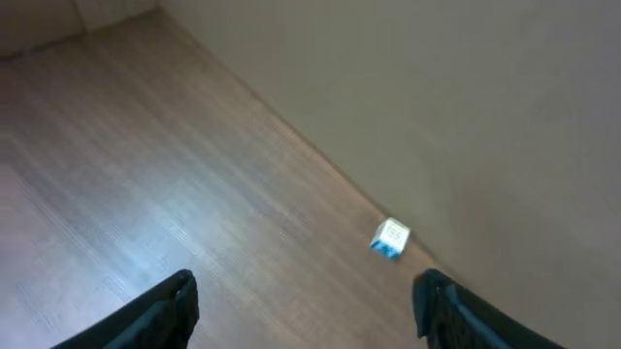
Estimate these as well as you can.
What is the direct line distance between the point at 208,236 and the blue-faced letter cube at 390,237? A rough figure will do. About 21cm.
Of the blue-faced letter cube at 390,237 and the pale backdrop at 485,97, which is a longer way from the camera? The blue-faced letter cube.
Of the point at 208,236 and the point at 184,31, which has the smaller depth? The point at 208,236.
